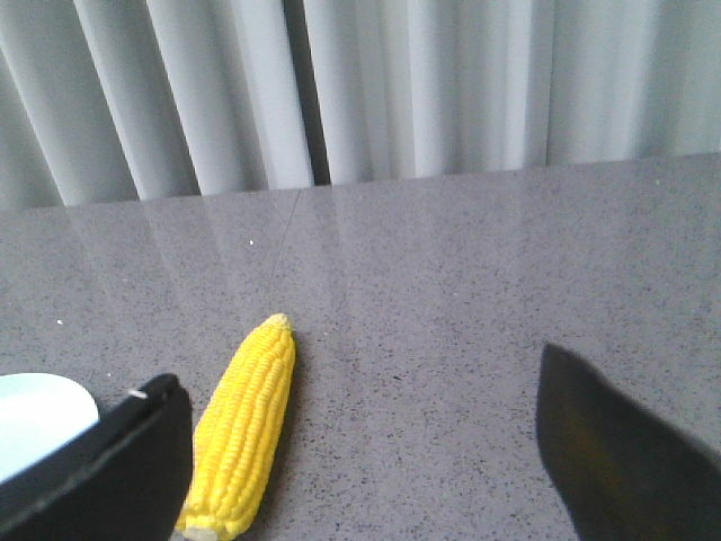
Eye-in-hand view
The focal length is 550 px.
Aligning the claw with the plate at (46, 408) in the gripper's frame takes 23 cm to the left and 18 cm down.
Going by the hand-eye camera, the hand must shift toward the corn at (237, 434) down.
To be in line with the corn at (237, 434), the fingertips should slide 7 cm to the left.
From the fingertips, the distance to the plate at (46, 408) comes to 38 cm.
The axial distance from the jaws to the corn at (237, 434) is 17 cm.
